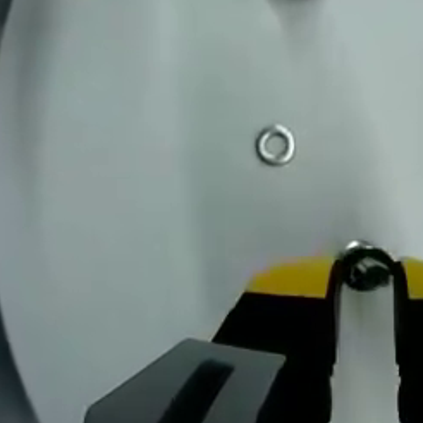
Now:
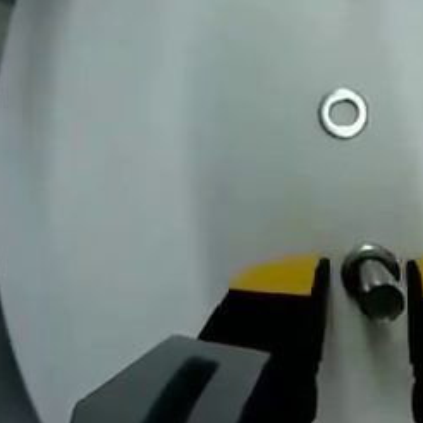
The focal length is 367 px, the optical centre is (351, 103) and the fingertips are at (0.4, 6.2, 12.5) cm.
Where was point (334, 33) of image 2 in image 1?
[275, 77]
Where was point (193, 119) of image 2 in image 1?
[161, 146]
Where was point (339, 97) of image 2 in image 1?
[273, 132]
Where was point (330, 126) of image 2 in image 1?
[266, 155]
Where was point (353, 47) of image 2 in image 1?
[292, 87]
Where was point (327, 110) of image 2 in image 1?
[263, 143]
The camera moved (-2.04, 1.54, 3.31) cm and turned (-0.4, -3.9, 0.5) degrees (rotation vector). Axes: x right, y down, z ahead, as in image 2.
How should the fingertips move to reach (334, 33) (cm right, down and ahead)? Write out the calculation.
Same point in image 1: (275, 77)
Lens distortion: small
With the camera's turn undone = (275, 77) rotated by (0.4, 3.9, -0.5) degrees = (300, 75)
Parallax in y = 75 − 33 = 42 px
Pixels from centre = 75 − 103 = -28 px
Depth = (focal length × move down − pixels from centre × move ahead) ÷ parallax = (367 × 1.54 − (-28) × 3.31) ÷ 42 = (565.18 − (-92.68)) ÷ 42 = 657.86 ÷ 42 = 15.7 cm
Right of the camera = (x − centre x) × depth ÷ focal length = (334 − 351) × 15.7 ÷ 367 = -0.7 cm
Down from the camera = (y − centre y) × depth ÷ focal length = (33 − 103) × 15.7 ÷ 367 = -3.0 cm
Offset = (right, down, depth) − fingertips = (-0.7, -3.0, 15.7) − (0.4, 6.2, 12.5) = (-1.1, -9.2, 3.2) cm
Between the fingers? no
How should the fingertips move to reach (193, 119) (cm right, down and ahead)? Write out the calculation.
Same point in image 1: (161, 146)
Lens distortion: too large to triangulate
Depth ≈ 14.1 cm
Right of the camera ≈ -6.5 cm
Down from the camera ≈ 0.7 cm
Offset = (right, down, depth) − fingertips = (-6.5, 0.7, 14.1) − (0.4, 6.2, 12.5) = (-6.9, -5.5, 1.6) cm
Between the fingers? no
